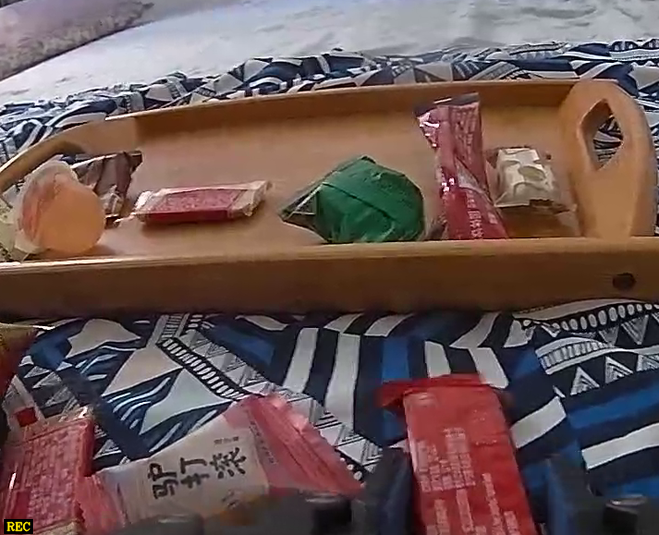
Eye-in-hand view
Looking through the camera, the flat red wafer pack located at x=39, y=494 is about 0.182 meters away.
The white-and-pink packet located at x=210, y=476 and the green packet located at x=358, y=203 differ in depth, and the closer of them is the white-and-pink packet.
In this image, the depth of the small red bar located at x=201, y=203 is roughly 0.345 meters.
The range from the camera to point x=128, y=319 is 0.278 meters.
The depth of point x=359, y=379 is 0.218 meters.
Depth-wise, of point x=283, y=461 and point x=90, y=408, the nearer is point x=283, y=461.
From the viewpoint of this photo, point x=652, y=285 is 0.219 meters away.
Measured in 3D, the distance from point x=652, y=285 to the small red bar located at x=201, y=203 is 0.220 meters.
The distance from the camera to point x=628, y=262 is 0.219 meters.
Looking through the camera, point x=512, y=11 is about 0.844 meters away.
